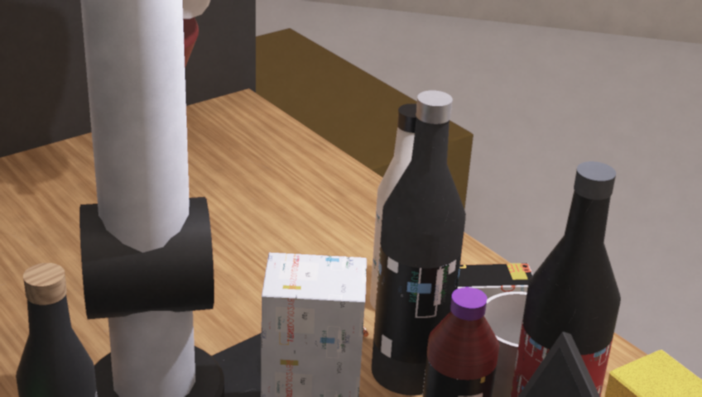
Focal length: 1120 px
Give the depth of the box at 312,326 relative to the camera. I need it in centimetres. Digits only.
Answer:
95.4
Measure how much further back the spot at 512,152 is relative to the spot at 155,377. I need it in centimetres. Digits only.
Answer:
181.9
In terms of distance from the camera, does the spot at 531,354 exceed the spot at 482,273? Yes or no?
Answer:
No.
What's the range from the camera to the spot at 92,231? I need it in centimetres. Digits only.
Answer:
91.3
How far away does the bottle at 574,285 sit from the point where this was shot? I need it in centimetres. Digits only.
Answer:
88.7
